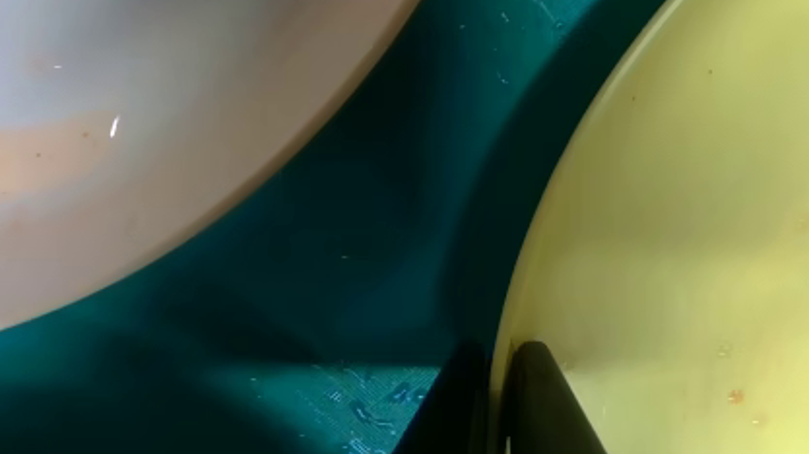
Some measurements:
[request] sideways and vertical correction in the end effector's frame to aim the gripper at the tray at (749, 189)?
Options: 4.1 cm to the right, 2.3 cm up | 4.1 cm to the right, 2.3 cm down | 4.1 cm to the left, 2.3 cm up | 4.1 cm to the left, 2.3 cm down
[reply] 4.1 cm to the right, 2.3 cm up
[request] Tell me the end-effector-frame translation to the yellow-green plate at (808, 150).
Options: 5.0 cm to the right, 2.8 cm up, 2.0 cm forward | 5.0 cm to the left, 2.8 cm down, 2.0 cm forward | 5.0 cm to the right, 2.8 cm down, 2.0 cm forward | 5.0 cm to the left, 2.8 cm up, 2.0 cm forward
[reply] 5.0 cm to the right, 2.8 cm up, 2.0 cm forward
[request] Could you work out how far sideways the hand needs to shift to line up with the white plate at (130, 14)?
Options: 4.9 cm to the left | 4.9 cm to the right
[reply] 4.9 cm to the left
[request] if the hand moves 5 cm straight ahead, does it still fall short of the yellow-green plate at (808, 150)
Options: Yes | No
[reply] No
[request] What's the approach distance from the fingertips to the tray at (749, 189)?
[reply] 1.7 cm
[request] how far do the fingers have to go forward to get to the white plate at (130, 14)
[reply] 1.3 cm
